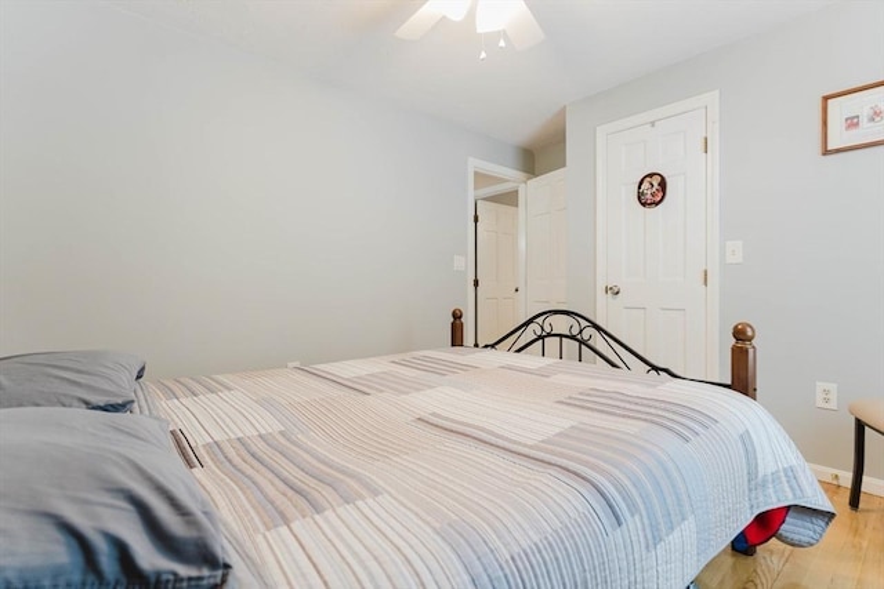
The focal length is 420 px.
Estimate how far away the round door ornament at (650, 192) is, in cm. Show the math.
Opposite edges: (651, 172), (651, 208)
Physical size ≈ 24.1 cm
Size in the image = 208 − 172 = 36 px
Depth = focal length × physical size ÷ size in the image = 420 × 24.1 ÷ 36 = 281.2 cm
